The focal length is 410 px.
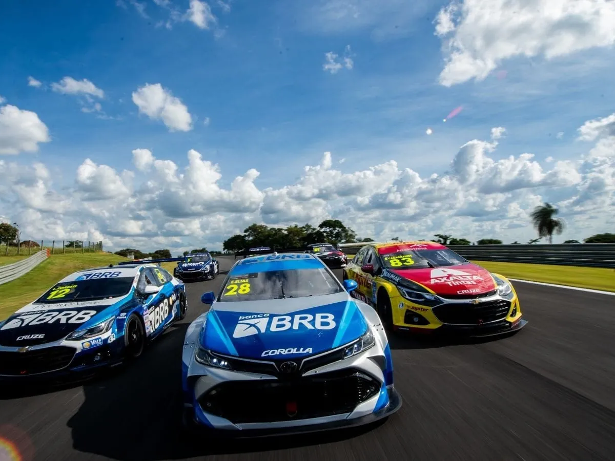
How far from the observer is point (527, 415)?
349cm

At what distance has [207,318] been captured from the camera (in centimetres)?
412

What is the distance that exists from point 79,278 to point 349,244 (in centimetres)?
3649

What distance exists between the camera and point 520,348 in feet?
18.1

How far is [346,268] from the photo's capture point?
10519 millimetres

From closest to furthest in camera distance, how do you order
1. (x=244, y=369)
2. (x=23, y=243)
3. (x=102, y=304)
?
(x=244, y=369), (x=102, y=304), (x=23, y=243)

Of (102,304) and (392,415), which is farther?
(102,304)

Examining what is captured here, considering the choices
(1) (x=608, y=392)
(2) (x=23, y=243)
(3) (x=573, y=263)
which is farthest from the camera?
(2) (x=23, y=243)

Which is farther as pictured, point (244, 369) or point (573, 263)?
point (573, 263)

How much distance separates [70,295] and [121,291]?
751mm

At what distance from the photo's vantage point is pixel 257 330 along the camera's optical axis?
11.8 feet

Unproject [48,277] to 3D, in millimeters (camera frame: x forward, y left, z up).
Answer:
(24104, 15915, -2896)

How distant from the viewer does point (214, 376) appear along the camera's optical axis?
10.4ft

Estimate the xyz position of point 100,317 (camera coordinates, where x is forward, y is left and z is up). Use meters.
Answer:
(5.12, 2.69, -1.13)

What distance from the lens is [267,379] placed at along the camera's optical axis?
310 cm

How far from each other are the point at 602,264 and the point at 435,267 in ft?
37.1

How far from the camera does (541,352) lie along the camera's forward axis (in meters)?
5.29

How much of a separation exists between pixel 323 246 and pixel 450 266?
1658 cm

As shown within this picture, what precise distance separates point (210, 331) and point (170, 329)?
14.9 feet

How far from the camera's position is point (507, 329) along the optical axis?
601 centimetres

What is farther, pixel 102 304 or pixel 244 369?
pixel 102 304

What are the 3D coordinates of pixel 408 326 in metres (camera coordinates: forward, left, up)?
(6.23, -1.48, -1.42)

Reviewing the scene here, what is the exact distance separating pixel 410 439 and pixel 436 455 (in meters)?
0.26
